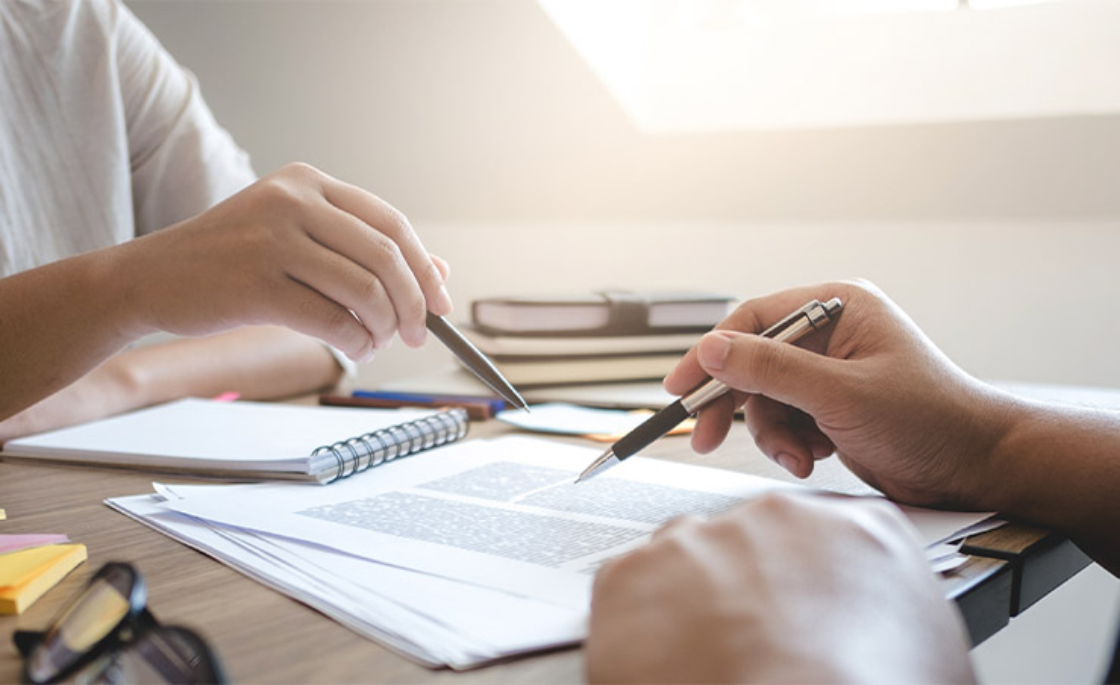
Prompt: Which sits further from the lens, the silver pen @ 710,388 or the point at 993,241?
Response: The point at 993,241.

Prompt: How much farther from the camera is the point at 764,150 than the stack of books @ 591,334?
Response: 9.8 inches.

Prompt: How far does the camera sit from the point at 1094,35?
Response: 38.5 inches.

